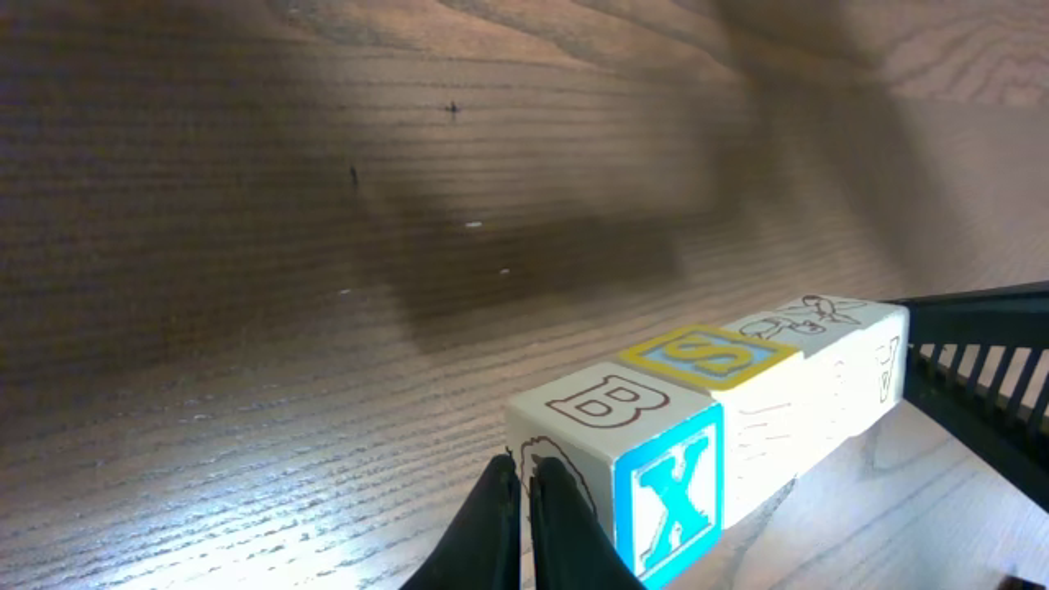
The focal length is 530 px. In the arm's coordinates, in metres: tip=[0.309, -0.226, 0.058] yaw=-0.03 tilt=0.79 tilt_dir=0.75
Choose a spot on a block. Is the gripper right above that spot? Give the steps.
Block: pixel (631, 428)
Where the gripper would land: (387, 428)
Gap right in the picture ≈ 0.012 m
Gap up in the picture ≈ 0.011 m
Picture right, in the arm's axes = (cos(yaw), sin(yaw)) = (cos(-0.03), sin(-0.03)) = (1.000, -0.030)
Picture up, in the arm's axes = (-sin(yaw), cos(yaw)) = (0.030, 1.000)
Move = gap right * picture right + gap up * picture up = 0.012 * (1.000, -0.030) + 0.011 * (0.030, 1.000) = (0.012, 0.011) m
Target = tip + move = (0.309, -0.226) + (0.012, 0.011) = (0.321, -0.215) m
Length of the move = sqrt(0.012^2 + 0.011^2) = 0.016 m
Lined up (within 0.02 m)? 0.016 < 0.02, so yes
